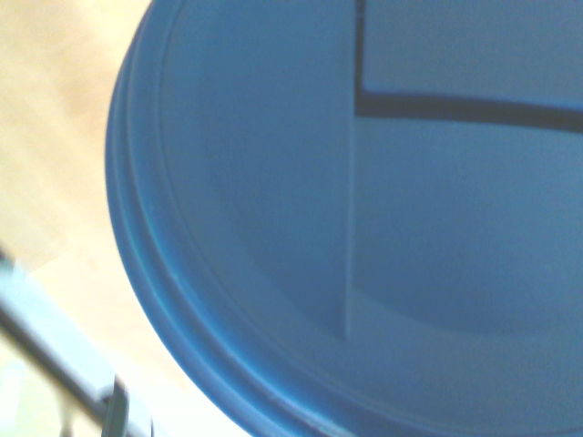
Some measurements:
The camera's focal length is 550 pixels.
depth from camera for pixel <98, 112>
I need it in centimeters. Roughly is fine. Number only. 39
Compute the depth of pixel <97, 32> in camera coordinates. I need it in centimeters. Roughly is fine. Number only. 37
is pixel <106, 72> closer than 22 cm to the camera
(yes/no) no
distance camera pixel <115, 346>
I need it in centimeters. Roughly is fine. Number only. 48
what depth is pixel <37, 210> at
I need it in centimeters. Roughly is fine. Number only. 42
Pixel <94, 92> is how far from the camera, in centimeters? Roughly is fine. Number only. 39
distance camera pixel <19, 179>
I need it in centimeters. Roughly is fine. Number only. 40
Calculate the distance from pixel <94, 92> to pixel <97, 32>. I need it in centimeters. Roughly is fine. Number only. 4
